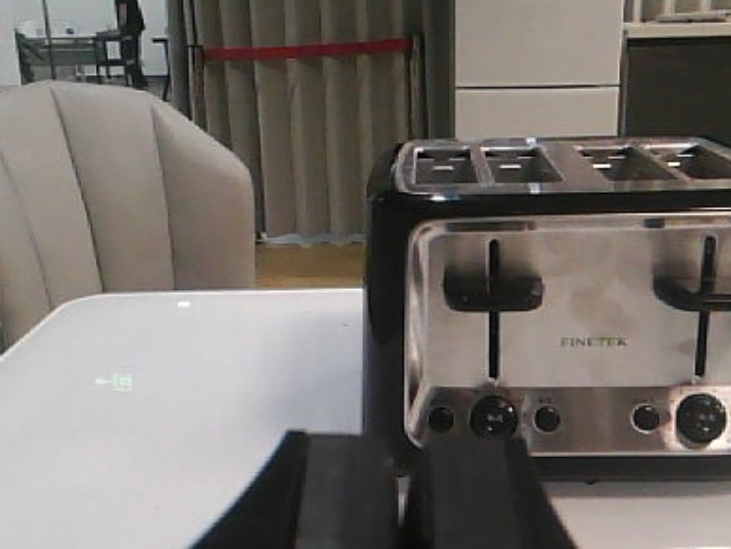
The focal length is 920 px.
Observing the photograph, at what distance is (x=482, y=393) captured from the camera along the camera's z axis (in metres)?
0.525

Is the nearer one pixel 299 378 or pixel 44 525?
pixel 44 525

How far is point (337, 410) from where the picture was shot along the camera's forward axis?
651mm

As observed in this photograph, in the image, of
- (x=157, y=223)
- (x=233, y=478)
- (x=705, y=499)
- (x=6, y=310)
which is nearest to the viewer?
(x=705, y=499)

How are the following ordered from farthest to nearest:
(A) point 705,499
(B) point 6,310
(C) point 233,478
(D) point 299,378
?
(B) point 6,310 → (D) point 299,378 → (C) point 233,478 → (A) point 705,499

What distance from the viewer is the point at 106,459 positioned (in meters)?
0.594

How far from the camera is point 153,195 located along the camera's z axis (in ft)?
5.431

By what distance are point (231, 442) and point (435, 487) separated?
1.713 feet

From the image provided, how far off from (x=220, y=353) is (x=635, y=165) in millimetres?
368

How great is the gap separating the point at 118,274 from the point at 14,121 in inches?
11.95

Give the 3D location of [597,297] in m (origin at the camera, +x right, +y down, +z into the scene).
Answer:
(0.128, 0.012, 0.503)

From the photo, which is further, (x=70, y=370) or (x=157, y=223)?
(x=157, y=223)

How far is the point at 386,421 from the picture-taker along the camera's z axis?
1.739 ft

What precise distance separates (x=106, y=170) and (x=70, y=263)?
0.563 feet

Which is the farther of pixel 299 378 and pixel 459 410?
pixel 299 378

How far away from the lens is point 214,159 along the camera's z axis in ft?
5.426

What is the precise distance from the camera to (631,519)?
0.496 m

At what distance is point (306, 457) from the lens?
112mm

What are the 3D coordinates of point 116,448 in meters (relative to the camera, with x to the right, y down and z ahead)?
(-0.162, 0.113, 0.609)

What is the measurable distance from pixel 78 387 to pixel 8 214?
2.733ft

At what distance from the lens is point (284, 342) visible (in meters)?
0.793

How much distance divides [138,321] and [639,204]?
52.2 centimetres

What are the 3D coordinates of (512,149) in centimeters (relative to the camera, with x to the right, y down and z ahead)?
(10.7, -9.0, 66.7)
